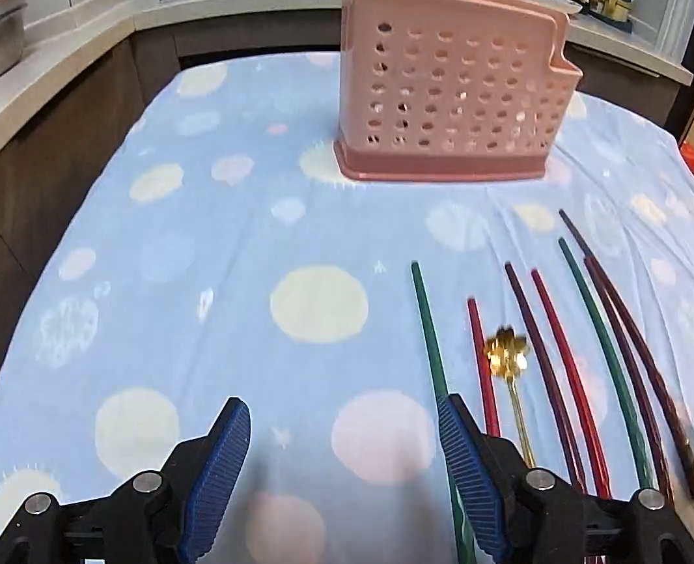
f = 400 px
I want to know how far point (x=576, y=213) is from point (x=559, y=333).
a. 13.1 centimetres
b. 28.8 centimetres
a
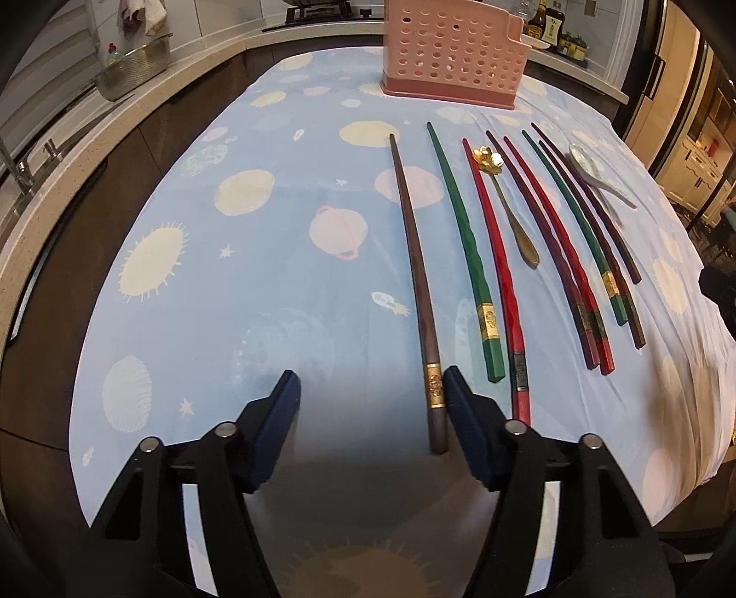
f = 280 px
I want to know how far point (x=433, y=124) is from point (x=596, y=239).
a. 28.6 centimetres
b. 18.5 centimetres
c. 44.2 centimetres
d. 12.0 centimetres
b
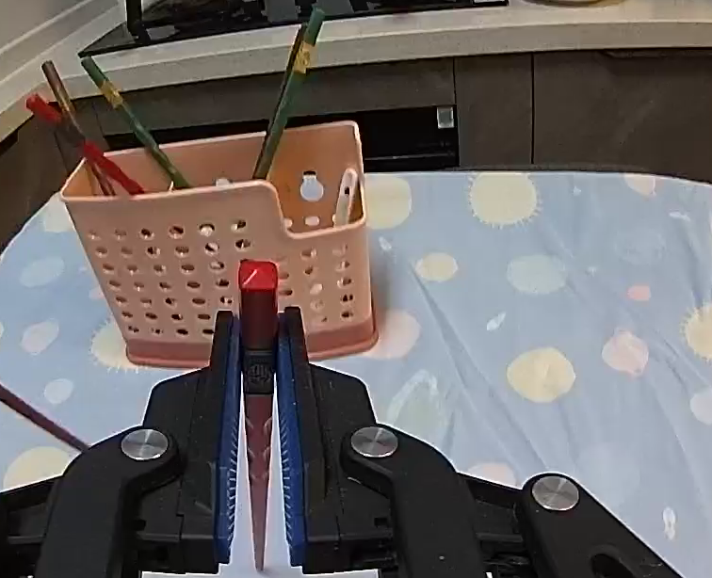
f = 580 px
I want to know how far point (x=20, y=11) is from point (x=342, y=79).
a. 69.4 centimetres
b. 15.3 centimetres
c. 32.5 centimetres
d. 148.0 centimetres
a
